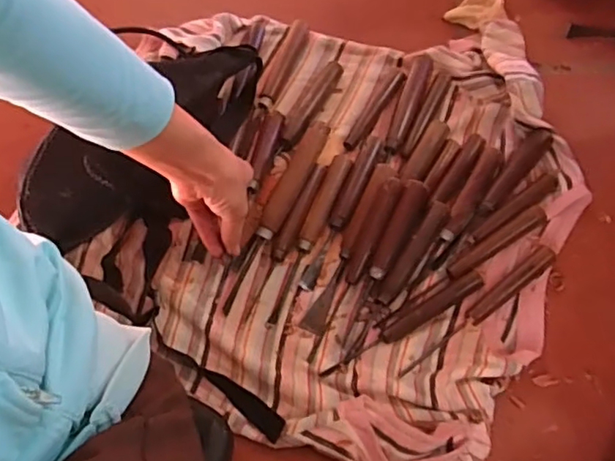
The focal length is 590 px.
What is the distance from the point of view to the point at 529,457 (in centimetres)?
49.5

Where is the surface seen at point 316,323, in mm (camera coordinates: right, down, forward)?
(8, 85, 540)

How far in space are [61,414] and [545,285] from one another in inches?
17.54

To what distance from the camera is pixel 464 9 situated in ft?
2.332

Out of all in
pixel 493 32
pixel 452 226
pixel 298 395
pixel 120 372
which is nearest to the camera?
pixel 120 372

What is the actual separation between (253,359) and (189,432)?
189 mm

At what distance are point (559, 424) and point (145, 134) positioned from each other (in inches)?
16.40

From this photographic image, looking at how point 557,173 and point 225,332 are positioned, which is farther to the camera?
point 557,173

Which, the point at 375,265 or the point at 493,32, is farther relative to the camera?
the point at 493,32

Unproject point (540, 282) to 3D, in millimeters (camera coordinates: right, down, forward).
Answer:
(221, 50, 556)

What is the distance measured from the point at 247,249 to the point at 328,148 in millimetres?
147

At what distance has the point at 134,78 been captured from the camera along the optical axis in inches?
14.38

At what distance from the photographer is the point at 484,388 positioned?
495 millimetres

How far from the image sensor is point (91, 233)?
0.578 meters

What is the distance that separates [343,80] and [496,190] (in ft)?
0.709

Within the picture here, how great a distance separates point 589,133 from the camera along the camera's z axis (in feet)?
2.101

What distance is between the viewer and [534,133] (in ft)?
2.021

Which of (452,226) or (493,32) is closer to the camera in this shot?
(452,226)

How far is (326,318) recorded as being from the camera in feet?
1.775

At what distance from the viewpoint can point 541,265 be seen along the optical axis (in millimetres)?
552

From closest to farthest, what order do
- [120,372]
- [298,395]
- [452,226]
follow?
[120,372] < [298,395] < [452,226]

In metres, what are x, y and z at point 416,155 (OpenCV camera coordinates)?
(0.111, -0.076, 0.598)

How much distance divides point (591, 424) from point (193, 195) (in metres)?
0.393
